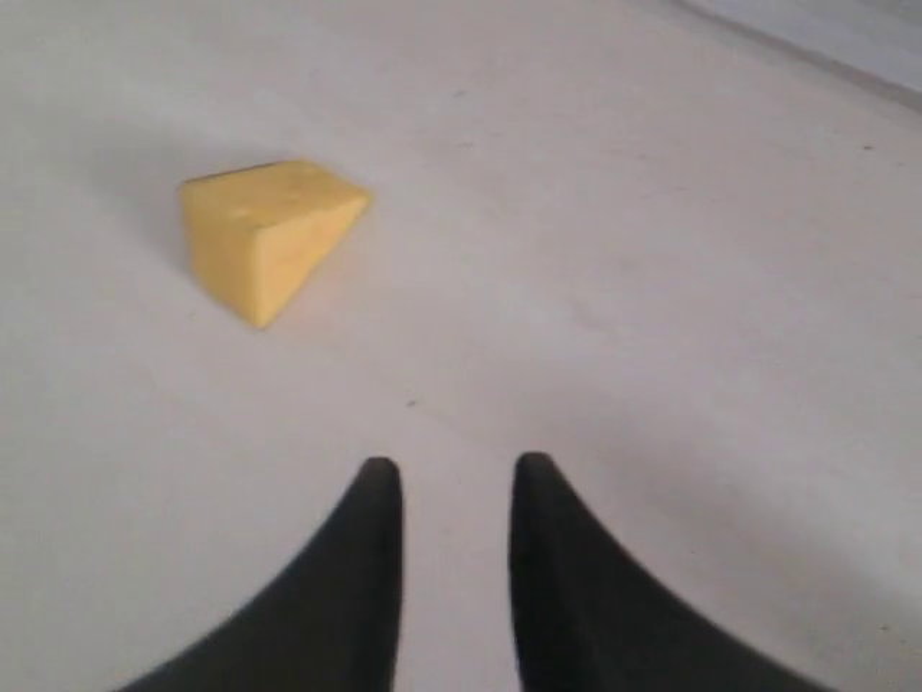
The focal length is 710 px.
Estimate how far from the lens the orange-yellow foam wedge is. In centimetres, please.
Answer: The camera is 23.5 centimeters from the orange-yellow foam wedge.
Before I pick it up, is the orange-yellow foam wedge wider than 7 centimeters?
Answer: no
